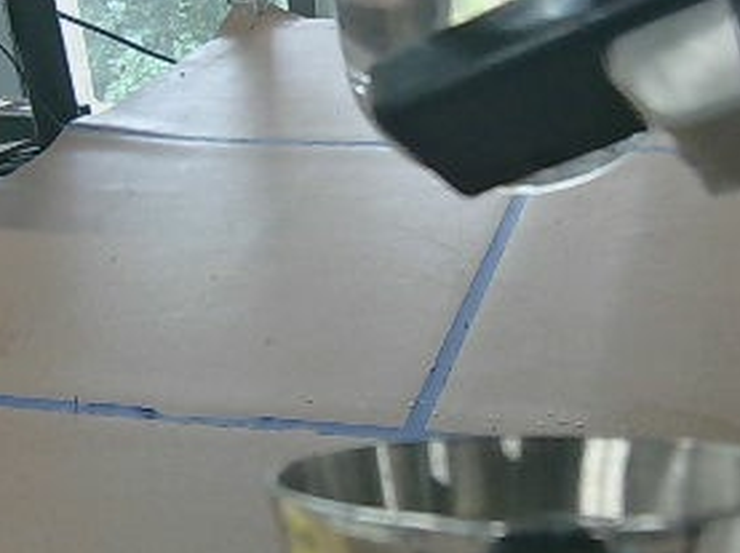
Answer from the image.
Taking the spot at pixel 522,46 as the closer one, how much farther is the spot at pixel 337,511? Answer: 36 millimeters, approximately.
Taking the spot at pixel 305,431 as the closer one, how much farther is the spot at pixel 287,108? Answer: 478 millimeters, approximately.
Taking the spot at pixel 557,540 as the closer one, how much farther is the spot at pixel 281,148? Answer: 844 millimeters, approximately.
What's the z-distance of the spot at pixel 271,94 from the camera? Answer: Roughly 1114 millimeters.
